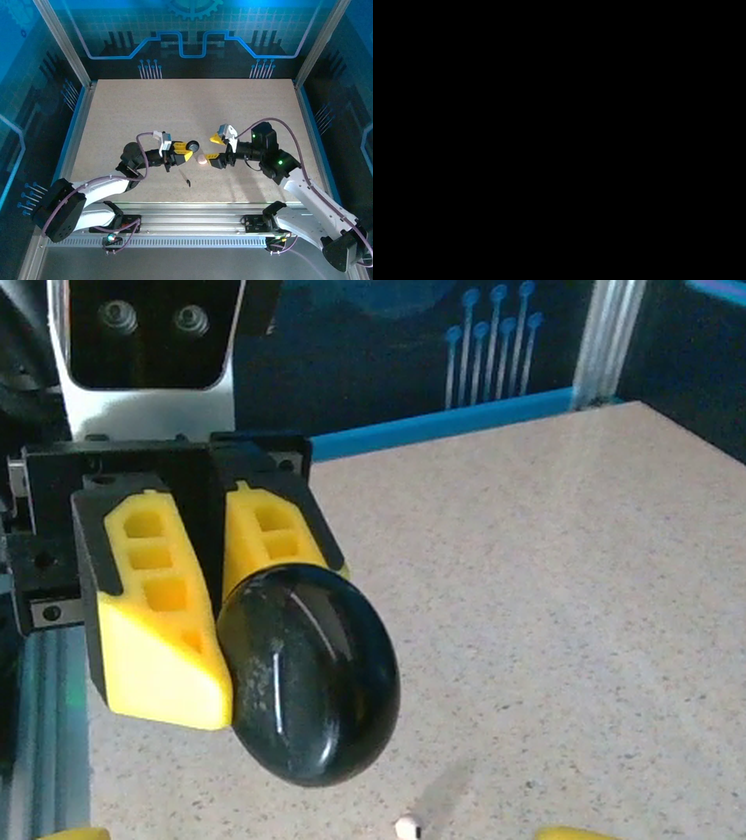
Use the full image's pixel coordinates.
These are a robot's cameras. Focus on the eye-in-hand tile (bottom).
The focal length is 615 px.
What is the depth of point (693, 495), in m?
0.625
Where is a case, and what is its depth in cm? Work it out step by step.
Position in the image: (310, 673)
Opposite edges: (293, 564), (329, 785)
Apparent size = sqrt((329 - 293)^2 + (785 - 564)^2) = 224 px
True size: about 4.6 cm
Distance from the camera = focal length * true size / apparent size = 615 * 4.6 / 224 = 12.6 cm
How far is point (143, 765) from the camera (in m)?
0.427
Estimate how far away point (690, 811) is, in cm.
37.7
